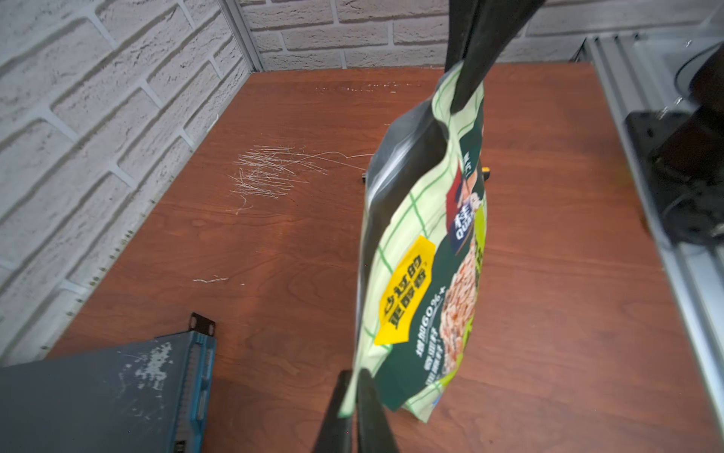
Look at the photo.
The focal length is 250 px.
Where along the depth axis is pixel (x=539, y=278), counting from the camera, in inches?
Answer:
11.1 in.
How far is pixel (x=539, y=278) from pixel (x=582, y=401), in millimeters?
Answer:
Approximately 109 mm.
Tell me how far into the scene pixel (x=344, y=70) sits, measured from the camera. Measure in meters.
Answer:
I'd say 0.575 m.
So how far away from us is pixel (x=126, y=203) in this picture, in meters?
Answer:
The camera is 0.421 m from pixel (x=126, y=203).
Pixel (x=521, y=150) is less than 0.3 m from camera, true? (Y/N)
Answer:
N
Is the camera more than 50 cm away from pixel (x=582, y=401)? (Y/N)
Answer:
N
